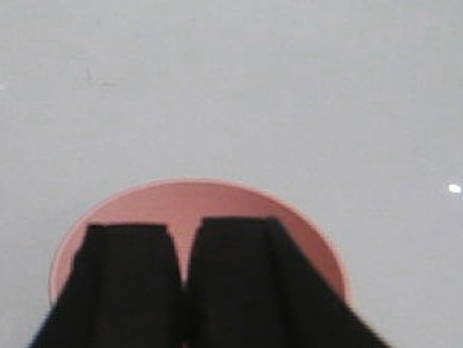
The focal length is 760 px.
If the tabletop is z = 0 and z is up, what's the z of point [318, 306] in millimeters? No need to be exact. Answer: Approximately 243mm
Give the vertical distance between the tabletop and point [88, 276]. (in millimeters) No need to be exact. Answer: Approximately 238mm
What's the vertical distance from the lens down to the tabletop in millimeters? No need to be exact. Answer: Approximately 314mm
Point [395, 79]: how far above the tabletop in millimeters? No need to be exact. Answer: Approximately 0mm
